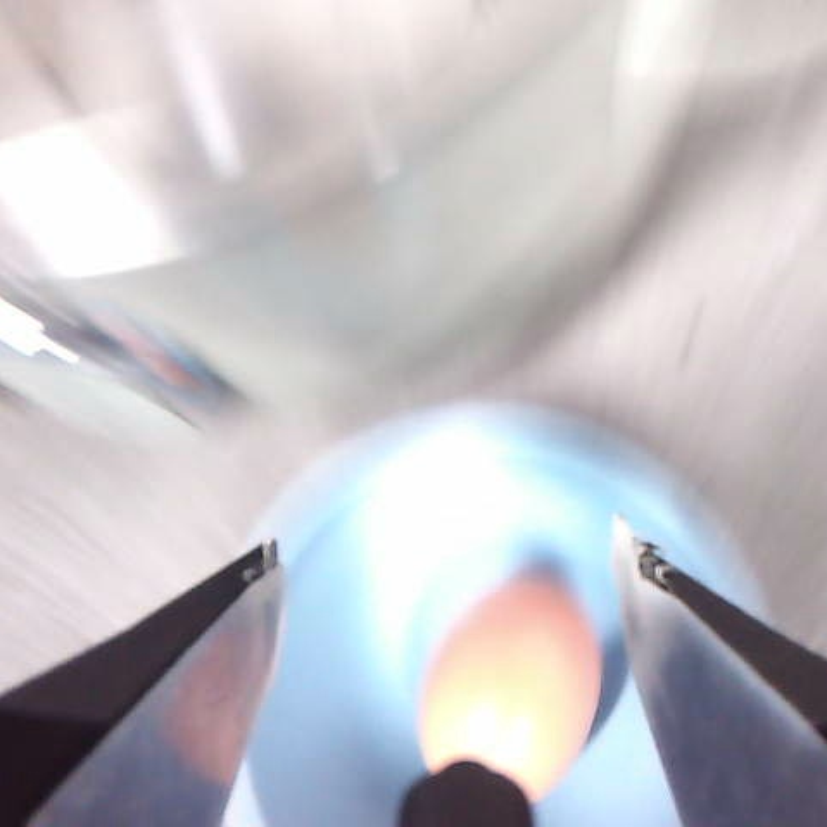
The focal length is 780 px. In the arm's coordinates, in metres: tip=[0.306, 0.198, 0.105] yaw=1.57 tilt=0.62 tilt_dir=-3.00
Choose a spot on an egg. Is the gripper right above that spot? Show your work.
Egg: pixel (510, 681)
Spot straight below the gripper: (474, 572)
Gap right in the image ~ 0.009 m
Gap up in the image ~ -0.024 m
Image right, in the arm's axes = (cos(yaw), sin(yaw)) = (cos(1.57), sin(1.57)) = (0.001, 1.000)
Image up, in the arm's axes = (-sin(yaw), cos(yaw)) = (-1.000, 0.001)
Move = gap right * image right + gap up * image up = 0.009 * (0.001, 1.000) + (-0.024) * (-1.000, 0.001) = (0.024, 0.009) m
New position = tip + move = (0.306, 0.198) + (0.024, 0.009) = (0.330, 0.207) m
Length of the move = sqrt(0.024**2 + 0.009**2) = 0.026 m
Lined up (within 0.02 m)? 0.026 >= 0.02, so no
